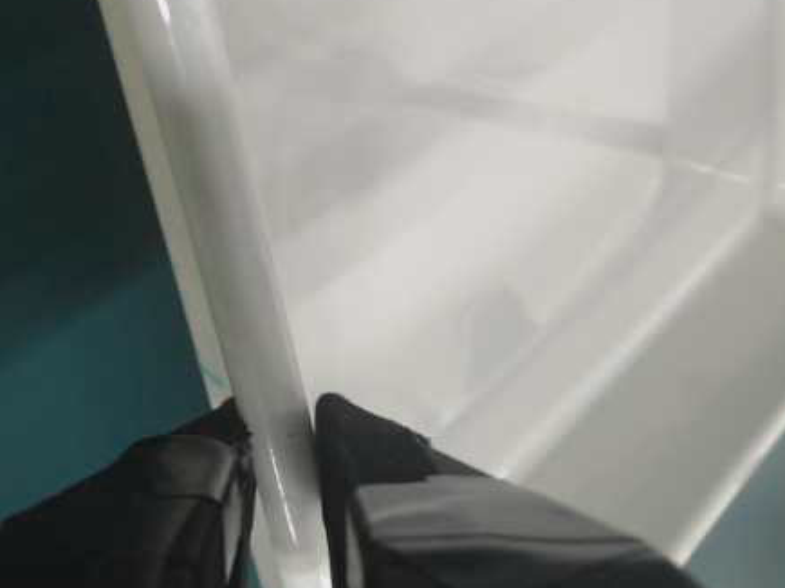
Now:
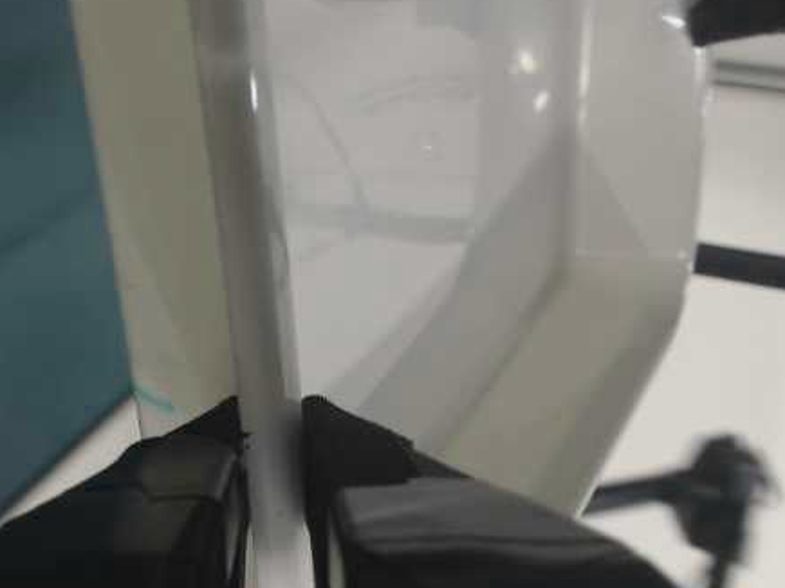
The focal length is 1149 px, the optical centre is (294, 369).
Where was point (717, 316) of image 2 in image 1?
out of view
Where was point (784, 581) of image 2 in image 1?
out of view
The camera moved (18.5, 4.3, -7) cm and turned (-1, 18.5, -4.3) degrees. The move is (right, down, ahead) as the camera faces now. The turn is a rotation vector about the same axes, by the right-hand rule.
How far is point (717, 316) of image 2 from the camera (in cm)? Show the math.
In image 1: out of view, so can't triangulate
Estimated depth: about 129.9 cm
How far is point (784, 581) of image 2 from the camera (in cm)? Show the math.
In image 1: out of view, so can't triangulate
Estimated depth: about 139.2 cm
